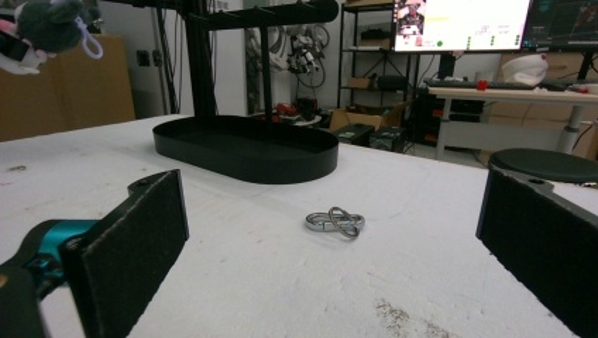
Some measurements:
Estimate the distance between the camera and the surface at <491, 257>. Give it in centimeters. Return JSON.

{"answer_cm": 22.2}

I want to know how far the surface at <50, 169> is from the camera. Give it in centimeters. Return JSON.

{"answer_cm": 37.8}

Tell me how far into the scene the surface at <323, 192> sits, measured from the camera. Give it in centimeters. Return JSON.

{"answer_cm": 32.5}

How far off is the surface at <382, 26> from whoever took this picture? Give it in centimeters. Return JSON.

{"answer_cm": 316.1}

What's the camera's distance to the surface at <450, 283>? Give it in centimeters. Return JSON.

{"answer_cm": 19.7}

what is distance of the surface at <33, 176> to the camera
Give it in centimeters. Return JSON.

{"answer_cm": 35.8}

